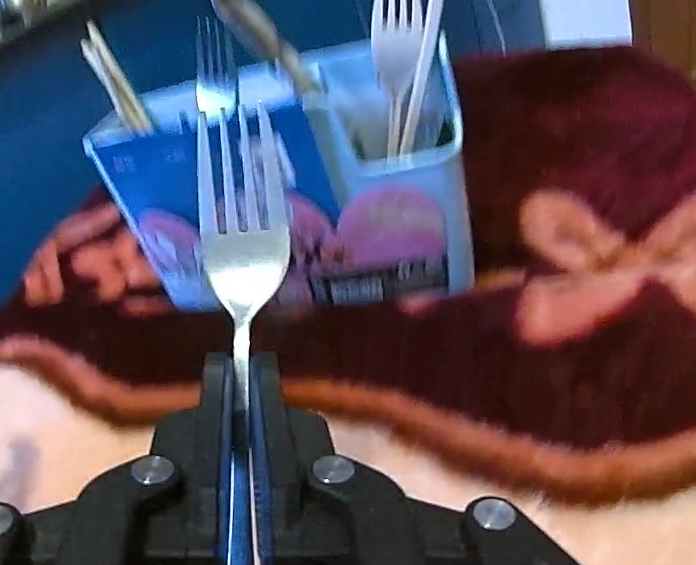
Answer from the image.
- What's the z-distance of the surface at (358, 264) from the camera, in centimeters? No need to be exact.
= 26
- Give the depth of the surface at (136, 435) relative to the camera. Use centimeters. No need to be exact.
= 23
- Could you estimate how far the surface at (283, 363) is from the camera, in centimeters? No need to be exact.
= 25
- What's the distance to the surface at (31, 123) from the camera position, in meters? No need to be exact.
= 0.56
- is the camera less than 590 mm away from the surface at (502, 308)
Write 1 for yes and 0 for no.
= 1
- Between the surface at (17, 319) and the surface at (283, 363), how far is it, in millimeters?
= 236
